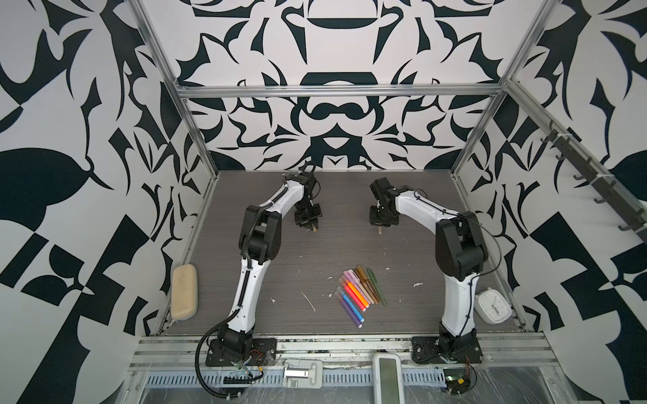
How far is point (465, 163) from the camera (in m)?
1.199
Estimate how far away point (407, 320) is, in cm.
81.2
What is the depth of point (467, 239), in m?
0.601
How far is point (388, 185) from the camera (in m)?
0.821
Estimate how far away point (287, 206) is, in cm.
71.3
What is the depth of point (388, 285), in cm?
88.5
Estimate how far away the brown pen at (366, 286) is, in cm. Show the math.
Real size ~ 13.8 cm
Edges: (354, 268), (378, 303)
Apparent size = sqrt((378 - 354)**2 + (303 - 268)**2) = 42 px
Focal length ~ 260 px
Depth = focal length * real size / apparent size = 260 * 13.8 / 42 = 85.4 cm
